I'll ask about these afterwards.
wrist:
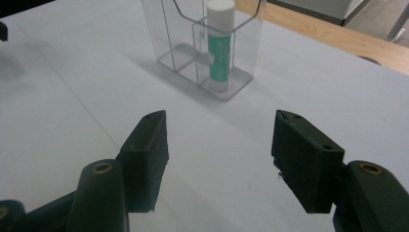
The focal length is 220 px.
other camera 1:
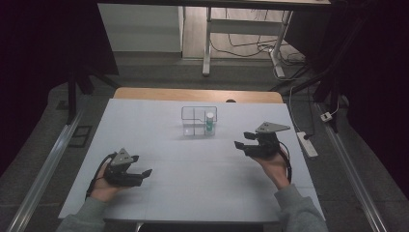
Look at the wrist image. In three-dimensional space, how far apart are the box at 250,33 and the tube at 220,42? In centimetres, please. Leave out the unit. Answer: 3.4
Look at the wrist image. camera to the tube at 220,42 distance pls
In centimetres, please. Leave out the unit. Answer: 20.8
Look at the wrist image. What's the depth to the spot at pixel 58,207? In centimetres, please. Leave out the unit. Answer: 6.0
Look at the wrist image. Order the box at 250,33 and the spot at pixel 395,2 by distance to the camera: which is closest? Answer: box at 250,33
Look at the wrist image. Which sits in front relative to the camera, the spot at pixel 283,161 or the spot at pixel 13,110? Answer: spot at pixel 283,161
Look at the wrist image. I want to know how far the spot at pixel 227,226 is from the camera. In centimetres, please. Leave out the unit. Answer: 16.9
